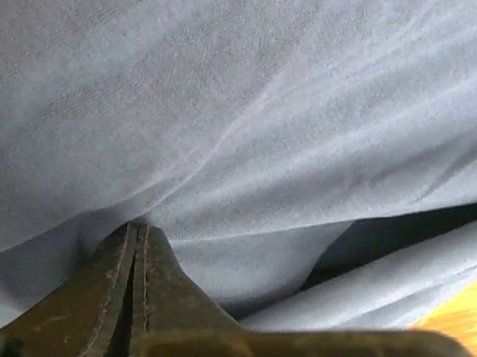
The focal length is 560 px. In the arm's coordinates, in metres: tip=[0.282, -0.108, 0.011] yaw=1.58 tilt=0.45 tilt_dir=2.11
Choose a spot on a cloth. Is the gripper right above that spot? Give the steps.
Cloth: pixel (306, 30)
Spot straight below the gripper: (137, 234)
Gap right in the picture ~ 0.040 m
Gap up in the picture ~ 0.052 m
Picture right, in the arm's axes = (cos(yaw), sin(yaw)) = (cos(1.58), sin(1.58)) = (-0.009, 1.000)
Picture up, in the arm's axes = (-sin(yaw), cos(yaw)) = (-1.000, -0.009)
Move = gap right * picture right + gap up * picture up = 0.040 * (-0.009, 1.000) + 0.052 * (-1.000, -0.009) = (-0.052, 0.040) m
Goal = tip + move = (0.282, -0.108) + (-0.052, 0.040) = (0.230, -0.068) m
Distance to move = sqrt((-0.052)**2 + 0.040**2) = 0.066 m
Lined up (within 0.02 m)? 0.066 >= 0.02, so no
